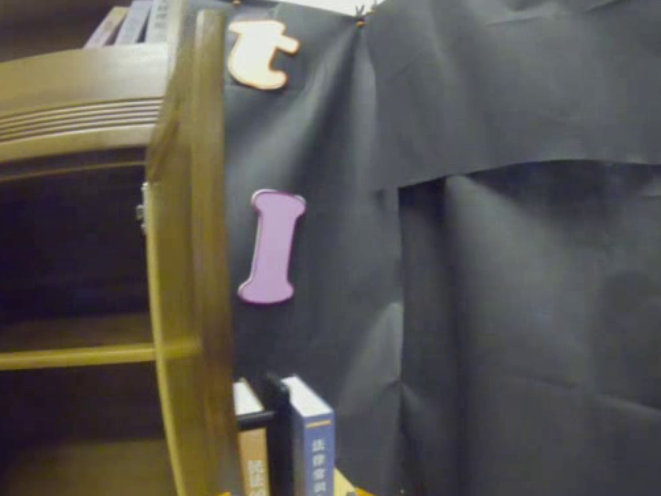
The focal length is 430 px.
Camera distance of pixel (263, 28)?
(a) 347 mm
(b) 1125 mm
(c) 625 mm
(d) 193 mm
b
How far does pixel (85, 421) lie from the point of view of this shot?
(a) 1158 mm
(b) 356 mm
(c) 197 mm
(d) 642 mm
d
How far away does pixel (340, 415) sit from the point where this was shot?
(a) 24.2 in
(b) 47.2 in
b
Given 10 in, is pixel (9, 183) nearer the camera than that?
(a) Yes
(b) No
b
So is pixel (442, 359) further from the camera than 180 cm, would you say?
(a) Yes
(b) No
b
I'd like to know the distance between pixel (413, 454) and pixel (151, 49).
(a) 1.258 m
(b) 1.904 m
a
